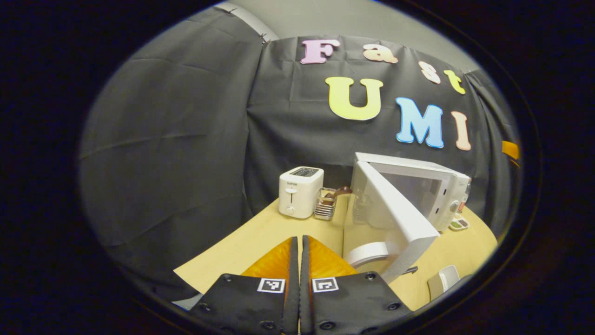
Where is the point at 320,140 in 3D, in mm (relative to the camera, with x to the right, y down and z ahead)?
(128, -195, 828)

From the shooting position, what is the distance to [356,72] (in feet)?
2.347

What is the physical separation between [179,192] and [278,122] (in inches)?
27.57

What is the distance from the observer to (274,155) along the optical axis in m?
0.931

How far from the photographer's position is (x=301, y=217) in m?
0.550

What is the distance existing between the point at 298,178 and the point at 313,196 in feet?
0.315

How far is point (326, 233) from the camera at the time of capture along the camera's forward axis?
462 millimetres

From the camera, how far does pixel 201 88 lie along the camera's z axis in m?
0.518

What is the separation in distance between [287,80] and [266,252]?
105.5 centimetres

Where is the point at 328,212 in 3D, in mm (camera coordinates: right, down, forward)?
(119, 185, 547)

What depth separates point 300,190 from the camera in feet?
1.684

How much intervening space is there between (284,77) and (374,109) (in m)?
0.627

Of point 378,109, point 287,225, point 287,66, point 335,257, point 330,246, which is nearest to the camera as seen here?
point 335,257

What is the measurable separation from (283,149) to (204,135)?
0.472 meters

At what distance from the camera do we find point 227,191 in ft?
2.564

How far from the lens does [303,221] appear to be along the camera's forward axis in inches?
21.33

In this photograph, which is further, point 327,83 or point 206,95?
point 327,83

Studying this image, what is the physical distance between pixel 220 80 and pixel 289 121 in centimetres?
51.3

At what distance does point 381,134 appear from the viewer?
736 millimetres

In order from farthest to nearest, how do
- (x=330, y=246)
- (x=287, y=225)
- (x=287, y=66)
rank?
(x=287, y=66) → (x=287, y=225) → (x=330, y=246)

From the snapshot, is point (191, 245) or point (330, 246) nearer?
point (330, 246)

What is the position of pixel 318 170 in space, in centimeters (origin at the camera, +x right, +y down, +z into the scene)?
(9.2, -0.1, 68.0)

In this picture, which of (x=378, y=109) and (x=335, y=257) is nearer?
(x=335, y=257)
